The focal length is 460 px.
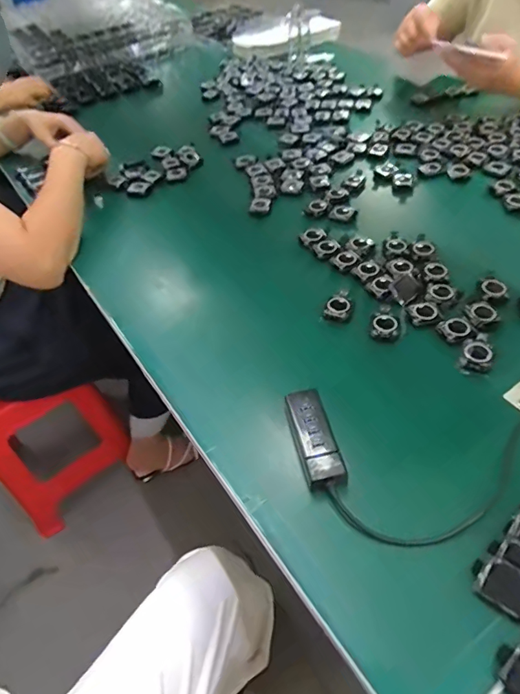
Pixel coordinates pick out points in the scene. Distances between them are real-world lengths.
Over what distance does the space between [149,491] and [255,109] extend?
1.022 meters

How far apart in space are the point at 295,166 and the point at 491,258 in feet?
1.270

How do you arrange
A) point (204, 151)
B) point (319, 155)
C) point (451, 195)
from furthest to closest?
point (204, 151) > point (319, 155) > point (451, 195)

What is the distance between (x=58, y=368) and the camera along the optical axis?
911 millimetres

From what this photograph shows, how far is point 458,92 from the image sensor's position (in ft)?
3.340

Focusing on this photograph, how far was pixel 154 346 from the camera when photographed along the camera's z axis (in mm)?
1150

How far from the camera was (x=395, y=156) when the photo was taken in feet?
2.834

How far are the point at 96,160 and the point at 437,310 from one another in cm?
65.5

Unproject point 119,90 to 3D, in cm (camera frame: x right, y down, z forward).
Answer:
(-39.5, -72.1, 129.0)

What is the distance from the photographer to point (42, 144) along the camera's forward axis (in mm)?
1066

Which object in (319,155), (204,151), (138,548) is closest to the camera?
(319,155)

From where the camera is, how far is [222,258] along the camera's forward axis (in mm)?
992

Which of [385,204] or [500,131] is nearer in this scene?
[385,204]

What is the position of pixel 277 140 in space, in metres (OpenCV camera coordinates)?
(0.036, -0.432, 0.957)

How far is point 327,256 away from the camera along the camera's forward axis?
0.681 m

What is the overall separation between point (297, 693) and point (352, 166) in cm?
101.5

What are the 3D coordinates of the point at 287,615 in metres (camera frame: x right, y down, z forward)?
(0.061, 0.599, 1.021)

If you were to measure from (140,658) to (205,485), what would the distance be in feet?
2.562

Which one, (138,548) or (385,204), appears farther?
(138,548)

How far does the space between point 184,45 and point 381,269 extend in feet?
3.987

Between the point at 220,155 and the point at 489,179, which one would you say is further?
the point at 220,155

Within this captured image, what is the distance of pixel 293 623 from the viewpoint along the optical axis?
3.302 ft

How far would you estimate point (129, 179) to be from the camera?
0.896 m
